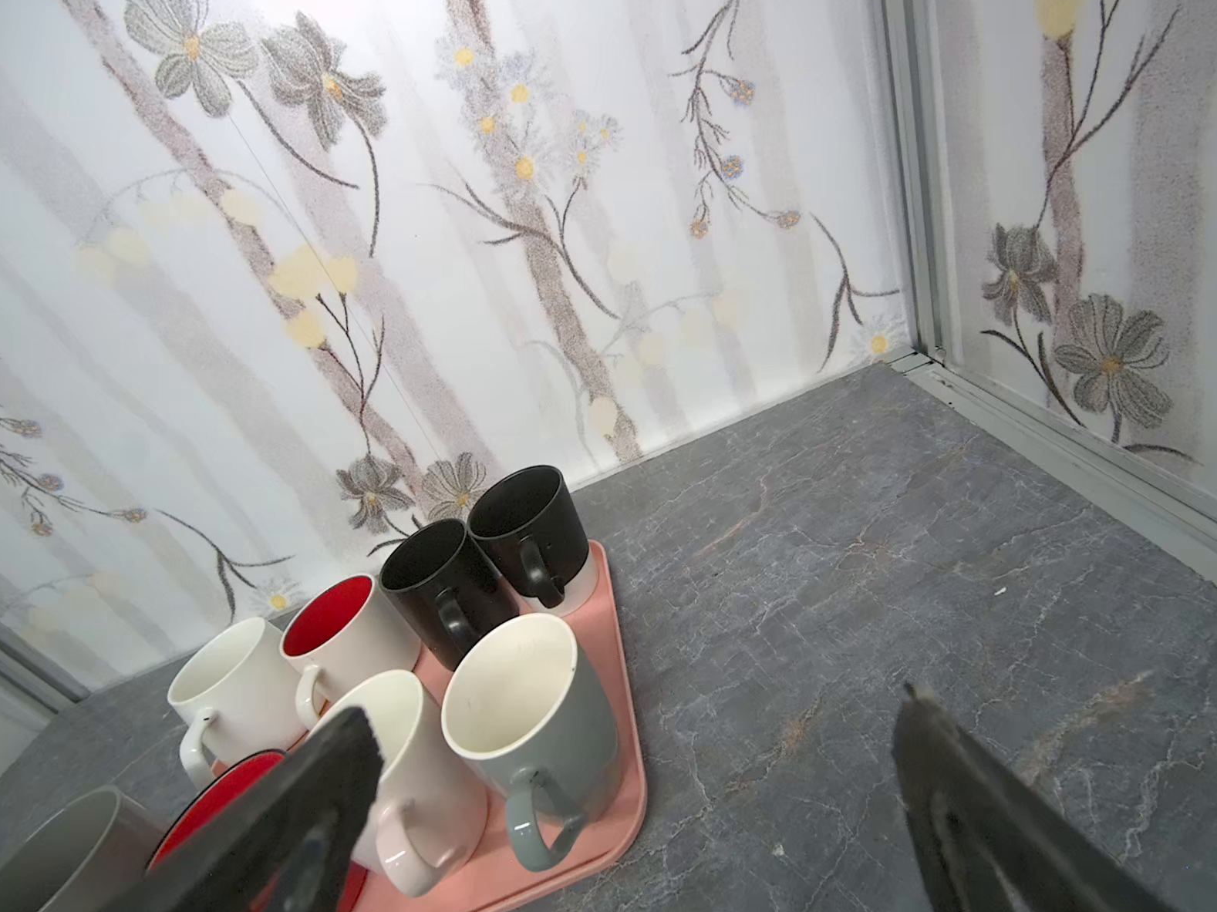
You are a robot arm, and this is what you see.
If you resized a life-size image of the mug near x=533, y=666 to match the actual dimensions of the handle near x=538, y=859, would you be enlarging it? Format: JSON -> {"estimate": "no"}
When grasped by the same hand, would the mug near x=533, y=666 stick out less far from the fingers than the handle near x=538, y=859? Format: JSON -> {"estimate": "no"}
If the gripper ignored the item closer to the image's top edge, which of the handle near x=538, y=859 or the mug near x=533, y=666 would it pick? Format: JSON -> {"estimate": "the handle"}
